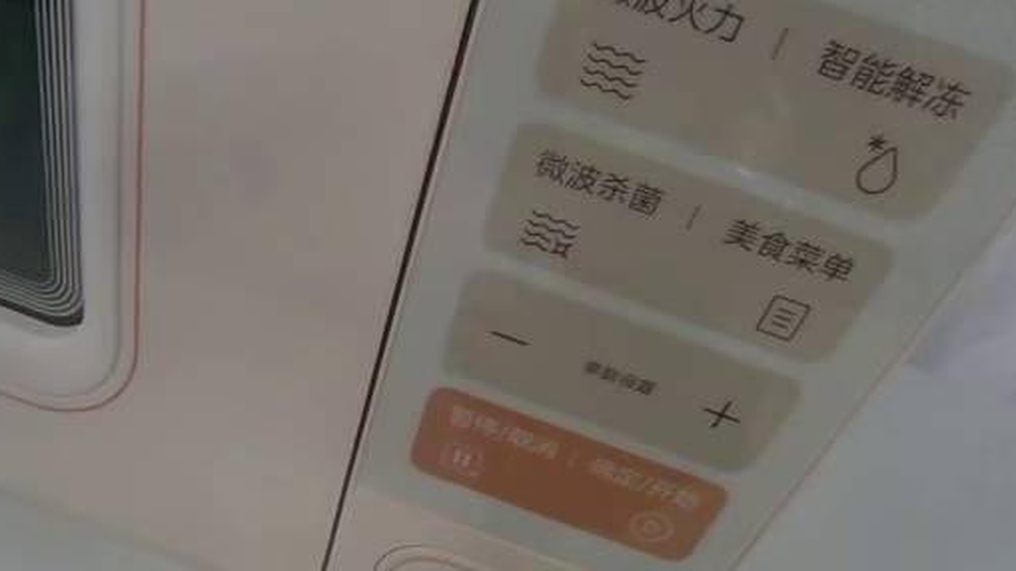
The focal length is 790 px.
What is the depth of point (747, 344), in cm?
12.6
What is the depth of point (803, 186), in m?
0.110
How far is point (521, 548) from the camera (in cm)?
16.5
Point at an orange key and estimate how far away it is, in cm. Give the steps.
Position in the image: (563, 474)
Opposite edges: (419, 424), (708, 528)
Span in pixels = sqrt((708 - 419)**2 + (528 - 424)**2) = 307 px
Actual span ~ 5.9 cm
Depth = focal length * actual span / span in pixels = 790 * 5.9 / 307 = 15.2 cm
